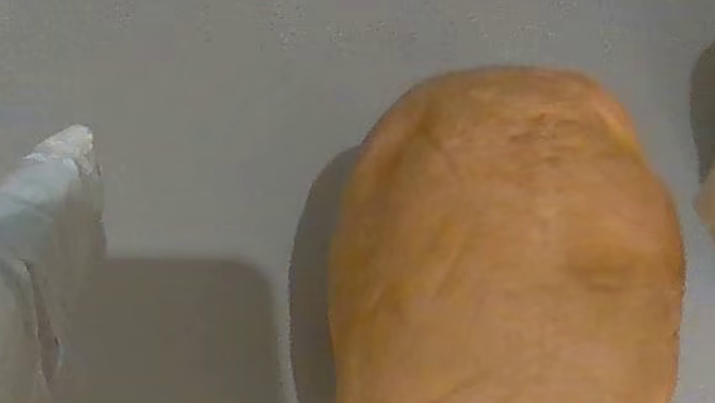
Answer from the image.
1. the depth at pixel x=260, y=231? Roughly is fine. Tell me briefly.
Somewhere near 199 millimeters.
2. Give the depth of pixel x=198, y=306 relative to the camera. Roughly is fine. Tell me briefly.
Pixel x=198, y=306 sits about 186 millimeters away.
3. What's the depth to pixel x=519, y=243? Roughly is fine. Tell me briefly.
126 millimeters or so.
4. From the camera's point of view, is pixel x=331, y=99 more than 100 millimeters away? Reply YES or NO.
YES.
